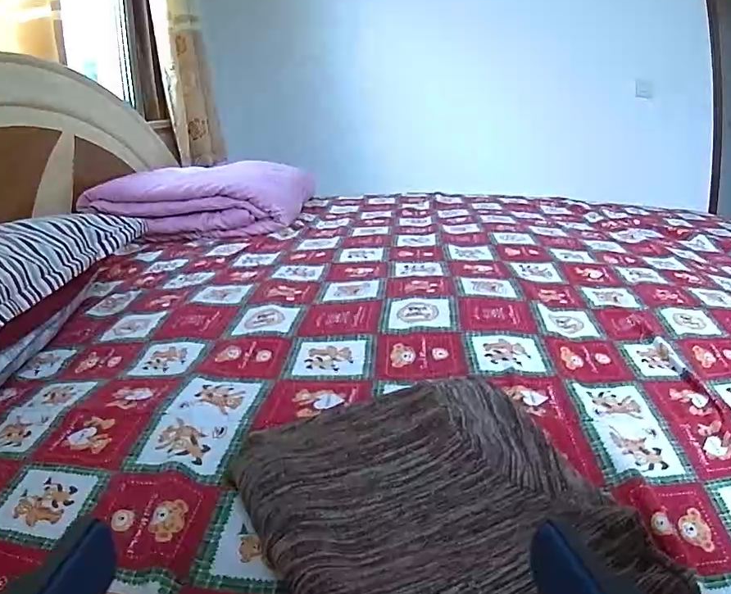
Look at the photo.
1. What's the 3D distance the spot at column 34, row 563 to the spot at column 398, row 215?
About 42.1 inches.
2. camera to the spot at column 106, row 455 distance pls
About 14.2 inches.
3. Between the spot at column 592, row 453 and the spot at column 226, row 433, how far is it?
About 11.9 inches.
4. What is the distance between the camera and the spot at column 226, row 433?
About 15.6 inches.
